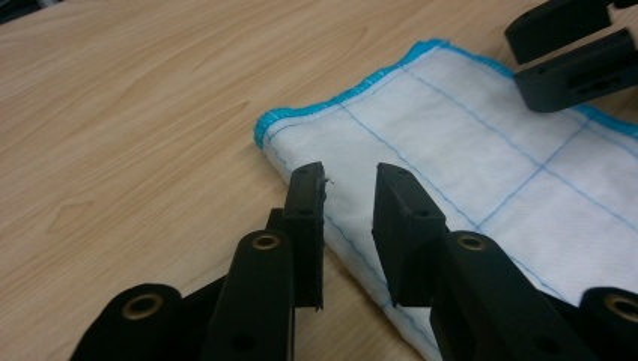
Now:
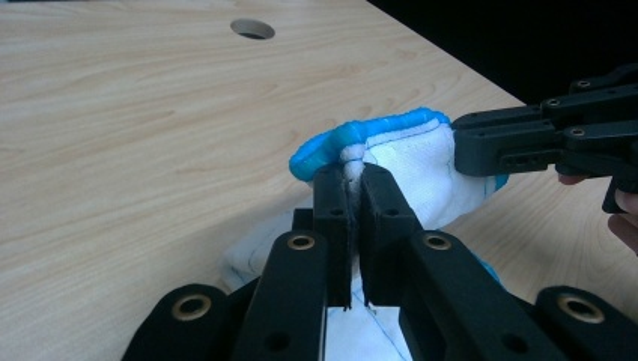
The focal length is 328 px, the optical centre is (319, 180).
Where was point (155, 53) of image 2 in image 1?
[205, 26]
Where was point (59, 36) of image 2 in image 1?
[96, 37]
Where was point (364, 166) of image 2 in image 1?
moved
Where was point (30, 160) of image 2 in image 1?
[103, 213]
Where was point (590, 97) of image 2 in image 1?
moved
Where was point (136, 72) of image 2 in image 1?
[189, 59]
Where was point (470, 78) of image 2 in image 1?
out of view
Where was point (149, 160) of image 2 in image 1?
[237, 181]
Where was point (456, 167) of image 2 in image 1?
moved
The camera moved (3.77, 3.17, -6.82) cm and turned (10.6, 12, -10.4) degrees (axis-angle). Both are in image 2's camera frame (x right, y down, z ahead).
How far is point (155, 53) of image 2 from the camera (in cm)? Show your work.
In image 1: (205, 26)
Lens distortion: small
With the camera's turn undone = (205, 26) rotated by (-10.6, -12, 10.4) degrees = (159, 61)
Parallax in y = 61 - 53 = 8 px, too small to triangulate
Depth by eye: about 29.3 cm
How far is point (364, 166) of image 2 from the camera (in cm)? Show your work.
In image 1: it moved, so can't triangulate
Depth by eye: about 10.6 cm
